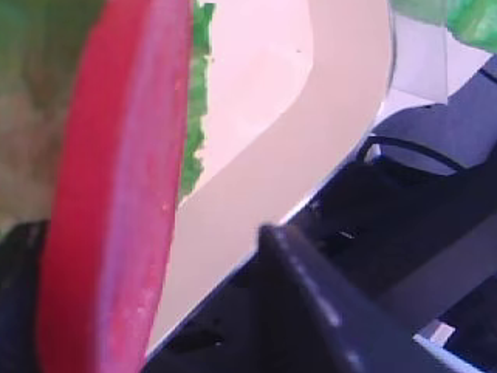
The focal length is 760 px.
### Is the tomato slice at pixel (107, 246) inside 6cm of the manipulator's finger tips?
yes

